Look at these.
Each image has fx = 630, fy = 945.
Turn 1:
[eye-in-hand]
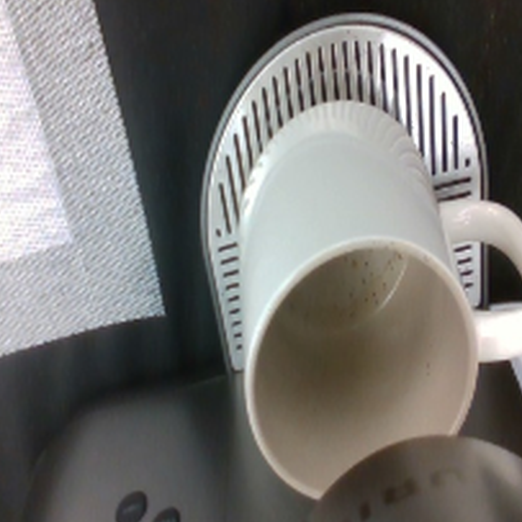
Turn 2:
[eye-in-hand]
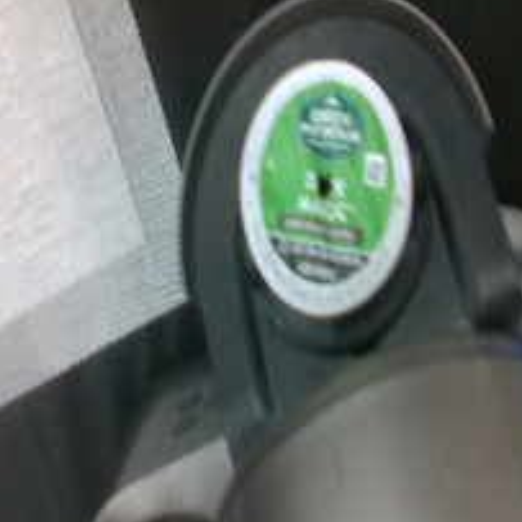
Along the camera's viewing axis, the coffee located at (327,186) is 18 cm out.
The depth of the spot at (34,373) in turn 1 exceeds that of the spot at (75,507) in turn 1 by 6 cm.
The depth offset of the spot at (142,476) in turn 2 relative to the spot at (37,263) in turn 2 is -12 cm.
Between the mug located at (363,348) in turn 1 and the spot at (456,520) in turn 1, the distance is 19 cm.
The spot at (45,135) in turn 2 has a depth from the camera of 48 cm.
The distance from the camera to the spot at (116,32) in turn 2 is 46 cm.
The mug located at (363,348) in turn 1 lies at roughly 33 cm from the camera.
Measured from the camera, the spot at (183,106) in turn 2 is 47 cm away.
